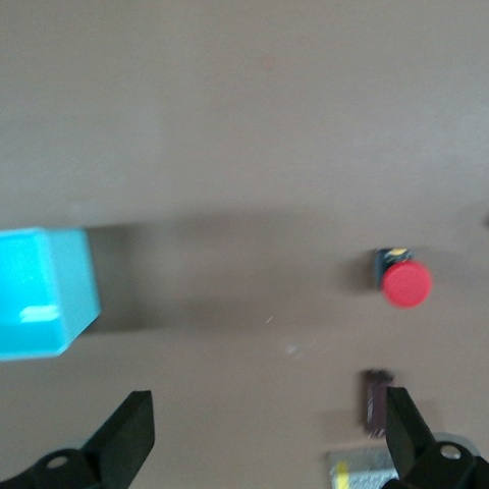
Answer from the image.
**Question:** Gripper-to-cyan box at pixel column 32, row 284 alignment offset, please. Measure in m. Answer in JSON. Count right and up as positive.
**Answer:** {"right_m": -0.266, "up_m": 0.003}

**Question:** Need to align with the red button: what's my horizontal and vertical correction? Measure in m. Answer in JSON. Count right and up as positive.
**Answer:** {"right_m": 0.100, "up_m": 0.024}

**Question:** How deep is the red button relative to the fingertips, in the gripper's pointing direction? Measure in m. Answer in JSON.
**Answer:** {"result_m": 0.156}

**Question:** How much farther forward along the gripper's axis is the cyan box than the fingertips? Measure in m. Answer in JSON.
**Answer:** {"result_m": 0.245}

